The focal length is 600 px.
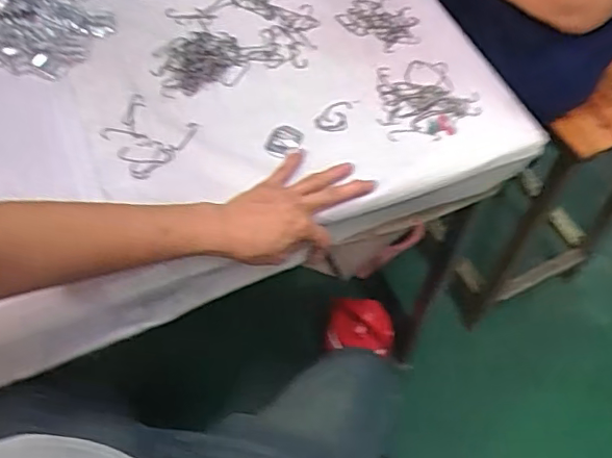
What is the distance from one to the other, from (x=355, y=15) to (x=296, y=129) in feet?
0.625

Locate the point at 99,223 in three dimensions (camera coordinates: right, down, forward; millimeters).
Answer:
(-159, -4, 462)

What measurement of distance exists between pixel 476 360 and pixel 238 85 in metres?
0.928

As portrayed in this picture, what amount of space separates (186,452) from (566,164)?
2.293 ft

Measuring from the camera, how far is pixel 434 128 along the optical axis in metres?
0.631

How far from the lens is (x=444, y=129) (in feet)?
2.080

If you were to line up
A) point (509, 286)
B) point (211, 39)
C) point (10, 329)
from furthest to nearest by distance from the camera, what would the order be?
point (509, 286) > point (211, 39) > point (10, 329)

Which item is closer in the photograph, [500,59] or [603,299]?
[500,59]

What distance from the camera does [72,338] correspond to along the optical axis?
557 mm

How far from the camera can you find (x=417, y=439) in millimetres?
1238

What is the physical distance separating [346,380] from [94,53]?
46.1cm

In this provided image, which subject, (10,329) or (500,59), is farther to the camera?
(500,59)

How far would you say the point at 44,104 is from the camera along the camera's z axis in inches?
25.38

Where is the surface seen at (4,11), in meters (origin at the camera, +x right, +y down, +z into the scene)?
(-0.340, -0.245, 0.678)

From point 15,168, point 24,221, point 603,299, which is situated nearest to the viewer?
point 24,221

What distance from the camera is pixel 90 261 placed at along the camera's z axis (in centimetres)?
46.8

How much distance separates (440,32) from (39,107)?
0.461 meters

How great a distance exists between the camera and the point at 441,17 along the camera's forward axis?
73.0 centimetres

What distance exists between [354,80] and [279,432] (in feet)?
1.231

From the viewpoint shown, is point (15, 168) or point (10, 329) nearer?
point (10, 329)

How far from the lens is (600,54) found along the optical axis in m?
0.751

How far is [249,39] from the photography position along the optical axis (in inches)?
26.89

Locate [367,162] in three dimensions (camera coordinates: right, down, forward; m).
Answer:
(0.063, -0.067, 0.610)
